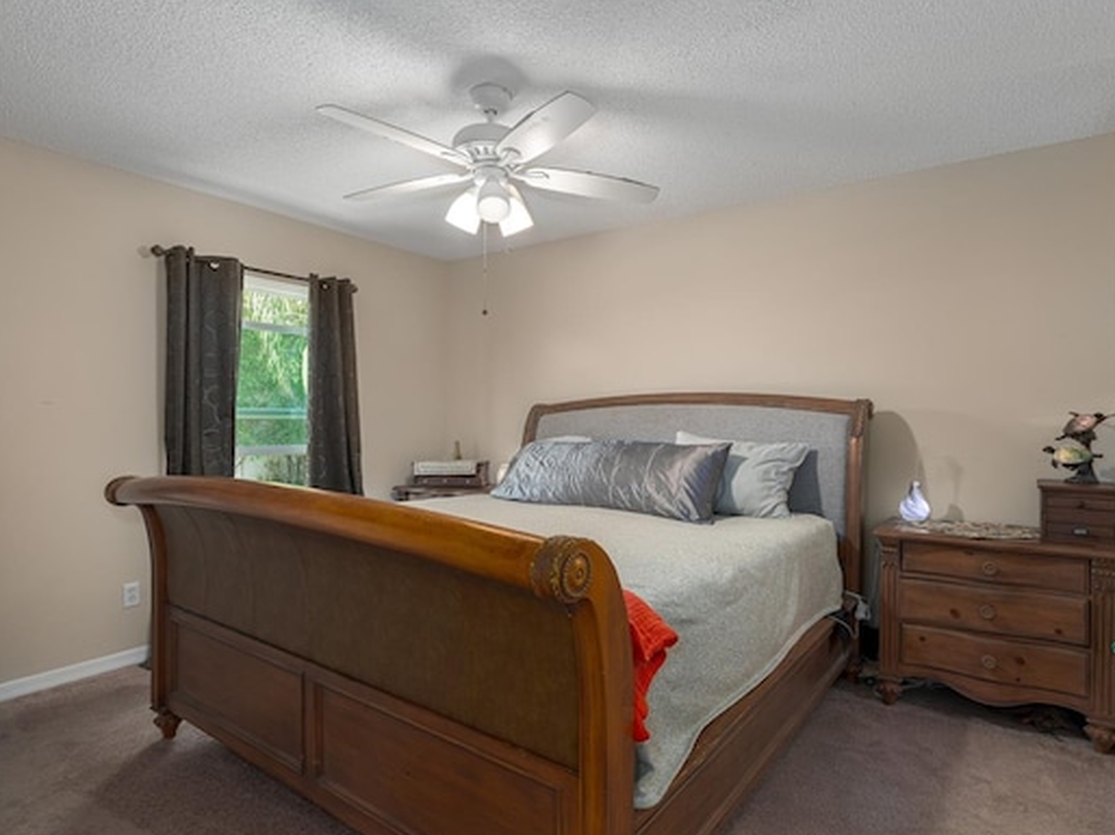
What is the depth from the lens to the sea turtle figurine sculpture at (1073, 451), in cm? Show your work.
Edge pixels: (1077, 412), (1077, 481)
True span across the view ≈ 27.7 cm
Apparent span = 481 − 412 = 69 px
Focal length ≈ 620 px
Distance = focal length × true span / apparent span = 620 × 27.7 / 69 = 248.9 cm
